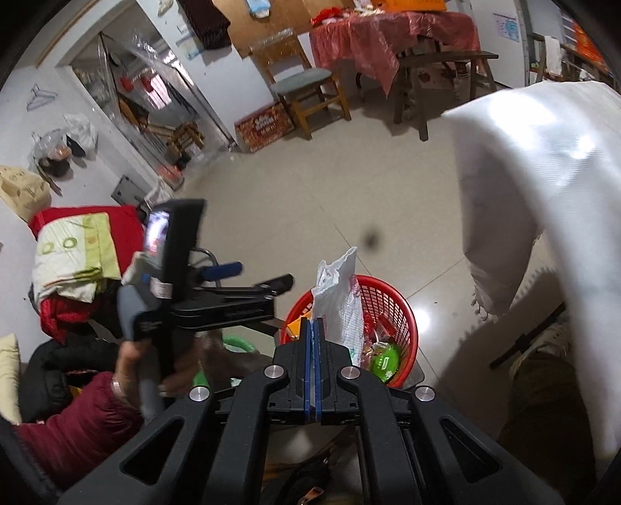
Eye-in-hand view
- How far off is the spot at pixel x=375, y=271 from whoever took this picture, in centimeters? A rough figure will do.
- about 89 centimeters
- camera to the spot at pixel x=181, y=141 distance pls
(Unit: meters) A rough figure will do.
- about 2.40 meters
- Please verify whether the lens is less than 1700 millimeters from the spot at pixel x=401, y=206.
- yes
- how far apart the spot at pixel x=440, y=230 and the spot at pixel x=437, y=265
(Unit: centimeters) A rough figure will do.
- about 17 centimeters
